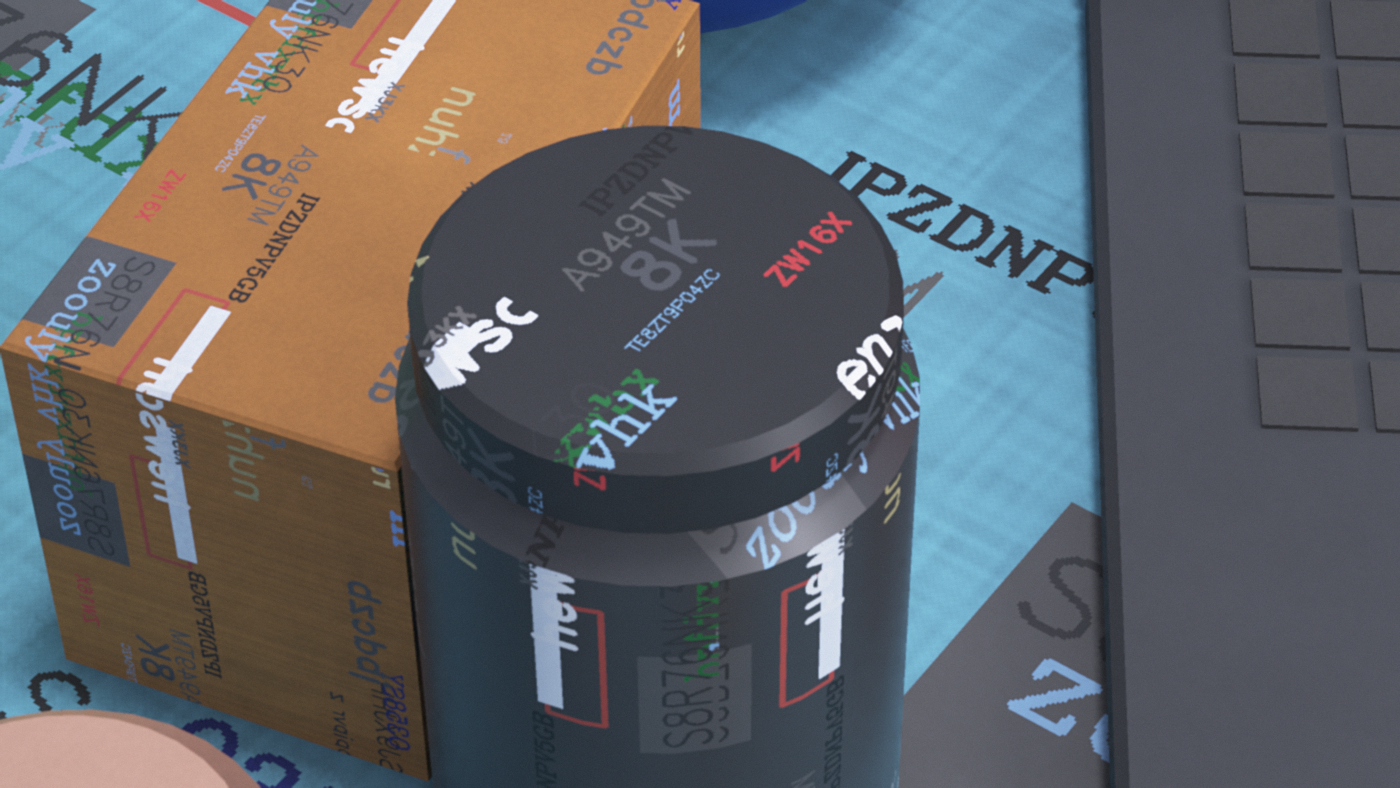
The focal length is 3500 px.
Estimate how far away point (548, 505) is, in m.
0.449
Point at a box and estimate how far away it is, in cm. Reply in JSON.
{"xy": [289, 345], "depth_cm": 51.3}
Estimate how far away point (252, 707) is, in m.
0.554
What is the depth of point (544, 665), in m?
0.468
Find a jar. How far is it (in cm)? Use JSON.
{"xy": [660, 471], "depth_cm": 44.0}
